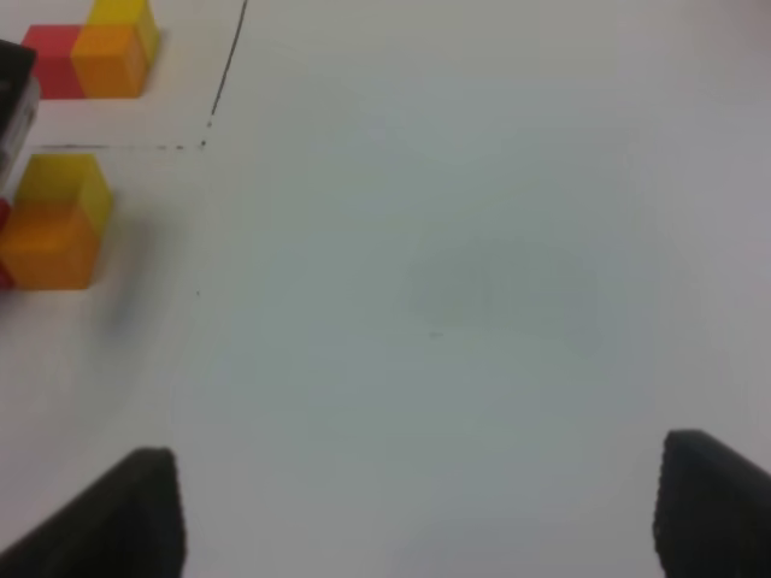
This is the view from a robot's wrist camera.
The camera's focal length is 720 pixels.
Query: Say whether the yellow cube seen at column 57, row 180 is less than 80 cm from the pincer tips. Write 1 for yes and 0 for no.
Result: 1
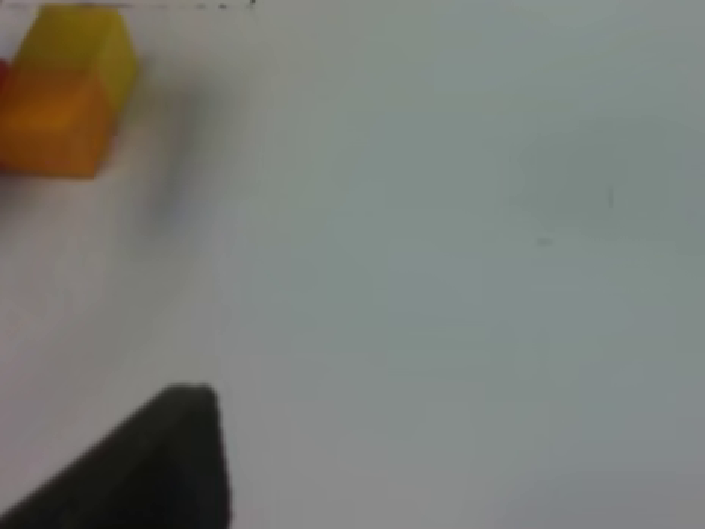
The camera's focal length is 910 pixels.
Query: Say whether the yellow cube seen at column 79, row 40 is less than 60 cm from the pincer tips. Write 1 for yes and 0 for no.
Result: 1
